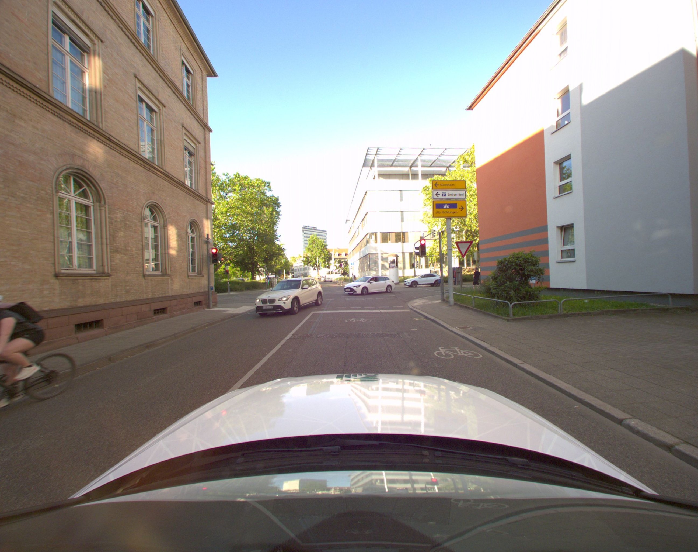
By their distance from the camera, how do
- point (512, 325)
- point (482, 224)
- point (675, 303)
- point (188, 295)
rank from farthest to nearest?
point (482, 224) > point (188, 295) > point (675, 303) > point (512, 325)

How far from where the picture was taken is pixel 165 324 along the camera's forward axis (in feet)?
30.4

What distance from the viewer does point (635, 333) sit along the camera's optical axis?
5.35 metres

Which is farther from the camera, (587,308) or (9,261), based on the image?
(587,308)

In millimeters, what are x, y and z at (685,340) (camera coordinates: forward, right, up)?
(4747, 6029, -1181)

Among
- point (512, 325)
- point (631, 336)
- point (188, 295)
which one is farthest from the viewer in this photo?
point (188, 295)

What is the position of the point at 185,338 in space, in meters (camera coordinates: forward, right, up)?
(7.64, -4.91, -1.85)

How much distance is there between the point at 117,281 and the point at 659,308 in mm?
16107

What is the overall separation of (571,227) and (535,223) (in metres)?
1.47

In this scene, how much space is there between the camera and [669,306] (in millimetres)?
7425

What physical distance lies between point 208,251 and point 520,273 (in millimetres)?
14349

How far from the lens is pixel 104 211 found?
7805 mm

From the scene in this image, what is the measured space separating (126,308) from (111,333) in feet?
3.13

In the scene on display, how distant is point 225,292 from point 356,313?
27796 mm

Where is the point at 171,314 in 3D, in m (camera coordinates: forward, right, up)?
(10.81, -7.53, -1.62)

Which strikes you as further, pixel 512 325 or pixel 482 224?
pixel 482 224

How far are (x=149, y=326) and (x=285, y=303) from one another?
15.1 feet

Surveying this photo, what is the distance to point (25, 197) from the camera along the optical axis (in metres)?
5.76

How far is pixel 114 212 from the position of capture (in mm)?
8182

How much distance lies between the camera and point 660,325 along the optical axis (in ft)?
19.4

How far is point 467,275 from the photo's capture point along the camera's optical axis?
120 feet

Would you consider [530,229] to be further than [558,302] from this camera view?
Yes

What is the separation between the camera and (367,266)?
4949cm
